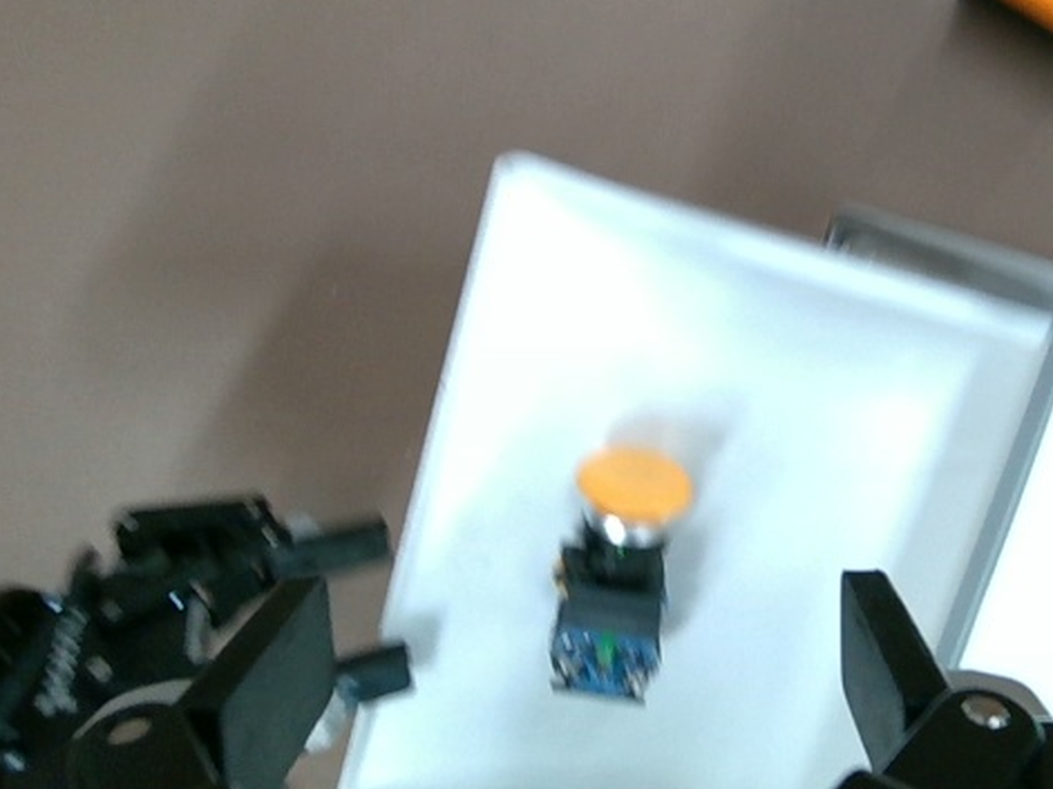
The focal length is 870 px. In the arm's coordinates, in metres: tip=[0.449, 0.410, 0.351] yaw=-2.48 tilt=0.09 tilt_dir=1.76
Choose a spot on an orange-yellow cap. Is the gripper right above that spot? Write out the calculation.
Orange-yellow cap: pixel (633, 483)
Where the gripper would land: (624, 366)
Gap right in the picture: about 0.003 m
Gap up in the picture: about -0.039 m
Picture right, in the arm's axes = (cos(yaw), sin(yaw)) = (cos(-2.48), sin(-2.48)) = (-0.789, -0.614)
Picture up, in the arm's axes = (-sin(yaw), cos(yaw)) = (0.614, -0.789)
Move = gap right * picture right + gap up * picture up = 0.003 * (-0.789, -0.614) + (-0.039) * (0.614, -0.789) = (-0.026, 0.029) m
New position = tip + move = (0.449, 0.410) + (-0.026, 0.029) = (0.423, 0.439) m
Length of the move = sqrt((-0.026)^2 + 0.029^2) = 0.039 m
Lined up (within 0.02 m)? 0.039 >= 0.02, so no
